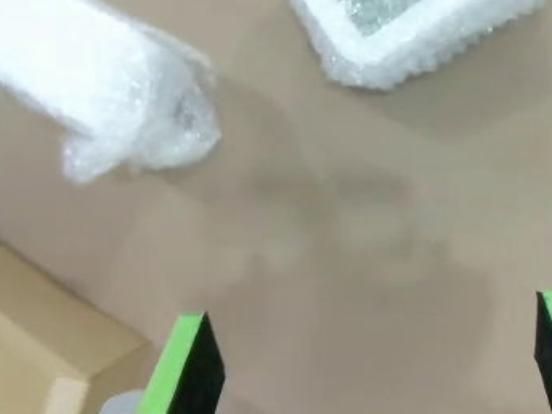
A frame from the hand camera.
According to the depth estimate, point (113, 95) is 24.3 cm from the camera.
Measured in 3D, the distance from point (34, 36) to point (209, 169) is 11.9 cm.
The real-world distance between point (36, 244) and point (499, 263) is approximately 26.6 cm.
